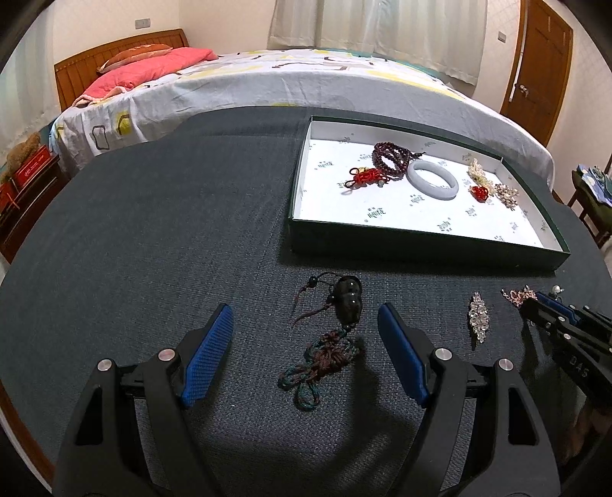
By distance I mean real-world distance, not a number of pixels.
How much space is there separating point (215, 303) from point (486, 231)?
270 mm

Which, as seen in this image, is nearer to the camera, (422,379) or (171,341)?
(422,379)

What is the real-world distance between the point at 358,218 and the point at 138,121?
2.448 feet

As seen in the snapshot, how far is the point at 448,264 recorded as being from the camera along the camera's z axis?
0.170 m

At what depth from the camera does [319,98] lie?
0.460 meters

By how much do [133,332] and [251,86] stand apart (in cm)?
56.2

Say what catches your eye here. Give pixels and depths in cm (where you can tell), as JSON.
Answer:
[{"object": "dark stone pendant", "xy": [348, 302], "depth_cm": 14.0}, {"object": "wooden door", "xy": [543, 65]}, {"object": "bed", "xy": [268, 77], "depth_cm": 45.1}, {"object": "pale bangle", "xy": [432, 180]}, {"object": "dark mat", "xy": [153, 229], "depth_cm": 18.8}, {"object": "green box", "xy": [421, 245], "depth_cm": 15.4}]

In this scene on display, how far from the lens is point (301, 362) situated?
12.5cm

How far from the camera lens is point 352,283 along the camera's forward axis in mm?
146

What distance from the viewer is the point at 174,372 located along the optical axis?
66 mm

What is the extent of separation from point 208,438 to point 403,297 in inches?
6.14

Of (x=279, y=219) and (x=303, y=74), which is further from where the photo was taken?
(x=303, y=74)

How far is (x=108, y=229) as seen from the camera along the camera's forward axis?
0.187 meters

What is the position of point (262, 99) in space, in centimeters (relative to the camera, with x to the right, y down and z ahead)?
(-10.4, -35.1, 47.6)

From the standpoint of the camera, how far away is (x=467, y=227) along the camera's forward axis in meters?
0.204

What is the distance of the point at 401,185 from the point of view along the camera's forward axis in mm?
240

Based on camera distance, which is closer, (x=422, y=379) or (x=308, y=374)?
(x=422, y=379)

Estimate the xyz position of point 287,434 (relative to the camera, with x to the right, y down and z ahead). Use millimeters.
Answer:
(-10, 101, 97)
